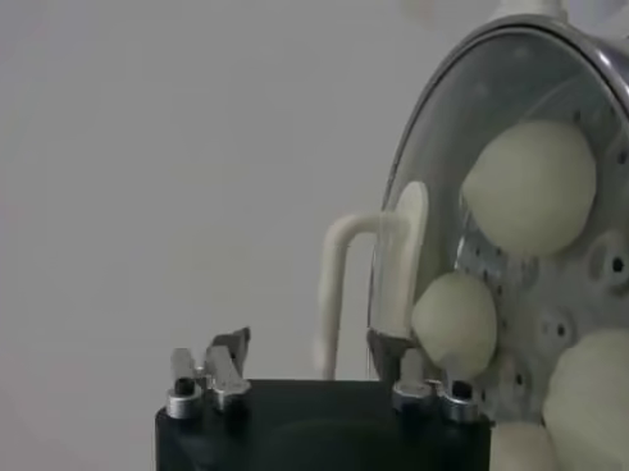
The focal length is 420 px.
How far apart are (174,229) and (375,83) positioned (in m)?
0.306

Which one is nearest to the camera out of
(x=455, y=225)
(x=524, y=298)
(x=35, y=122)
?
(x=524, y=298)

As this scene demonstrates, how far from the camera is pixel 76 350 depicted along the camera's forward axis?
1.627 ft

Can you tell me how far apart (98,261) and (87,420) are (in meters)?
0.200

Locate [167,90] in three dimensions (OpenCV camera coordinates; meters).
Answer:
(-0.176, -0.173, 0.494)

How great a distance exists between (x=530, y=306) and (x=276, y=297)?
1.094 ft

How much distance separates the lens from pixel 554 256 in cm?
25.3

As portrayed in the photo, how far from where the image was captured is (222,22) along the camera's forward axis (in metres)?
0.497

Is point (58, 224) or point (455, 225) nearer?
point (455, 225)

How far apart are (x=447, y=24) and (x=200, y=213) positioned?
389mm

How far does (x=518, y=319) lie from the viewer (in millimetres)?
271

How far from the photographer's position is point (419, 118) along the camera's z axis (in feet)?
0.929

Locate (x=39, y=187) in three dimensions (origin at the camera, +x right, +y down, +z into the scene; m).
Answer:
(-0.326, -0.057, 0.481)

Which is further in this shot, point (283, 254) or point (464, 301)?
point (283, 254)

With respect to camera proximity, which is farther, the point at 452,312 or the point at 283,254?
the point at 283,254

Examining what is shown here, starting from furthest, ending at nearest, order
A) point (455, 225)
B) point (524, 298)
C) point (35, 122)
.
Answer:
point (35, 122) → point (455, 225) → point (524, 298)

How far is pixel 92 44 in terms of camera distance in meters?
0.482

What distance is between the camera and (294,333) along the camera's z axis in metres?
0.550

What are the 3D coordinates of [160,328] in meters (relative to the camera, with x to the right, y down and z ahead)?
(-0.190, 0.114, 0.511)

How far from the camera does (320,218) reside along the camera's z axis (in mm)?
533

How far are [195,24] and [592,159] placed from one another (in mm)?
445

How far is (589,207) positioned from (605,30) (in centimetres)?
28.8

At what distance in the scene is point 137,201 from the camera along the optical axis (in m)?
0.496
